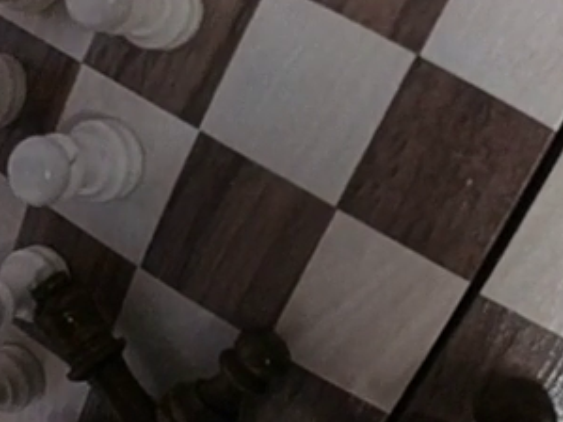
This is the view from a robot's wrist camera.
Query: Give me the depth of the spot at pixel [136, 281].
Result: 12.9 centimetres.
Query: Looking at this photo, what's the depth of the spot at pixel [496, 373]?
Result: 11.1 centimetres.
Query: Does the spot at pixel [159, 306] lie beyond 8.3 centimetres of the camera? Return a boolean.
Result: True
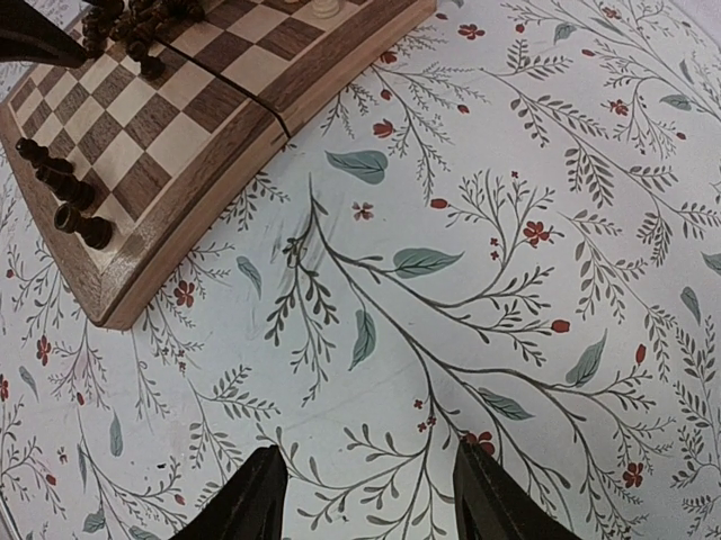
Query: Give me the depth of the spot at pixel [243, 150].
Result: 17.7 centimetres.
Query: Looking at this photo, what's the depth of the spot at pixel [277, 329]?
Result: 17.8 centimetres.
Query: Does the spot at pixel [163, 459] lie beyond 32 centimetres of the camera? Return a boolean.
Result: False
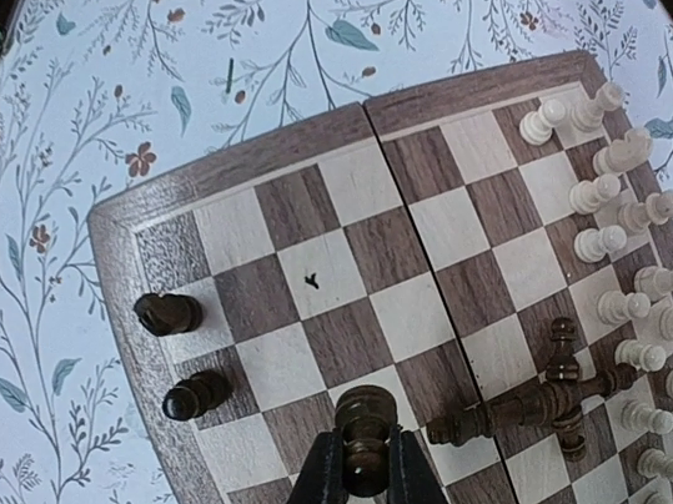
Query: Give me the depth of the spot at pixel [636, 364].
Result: 15.8 centimetres.
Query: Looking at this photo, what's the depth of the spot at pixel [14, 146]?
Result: 21.3 centimetres.
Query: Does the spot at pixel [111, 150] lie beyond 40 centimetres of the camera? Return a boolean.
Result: False
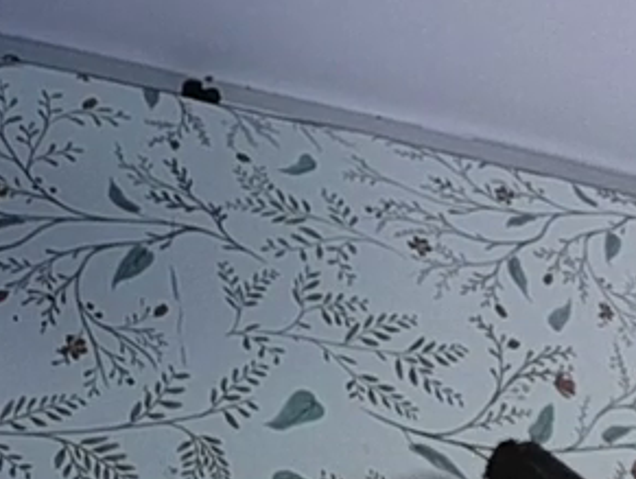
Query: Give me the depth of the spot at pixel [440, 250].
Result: 47.5 centimetres.
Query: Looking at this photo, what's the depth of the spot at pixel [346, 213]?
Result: 46.8 centimetres.
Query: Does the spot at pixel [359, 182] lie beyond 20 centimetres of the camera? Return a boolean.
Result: True
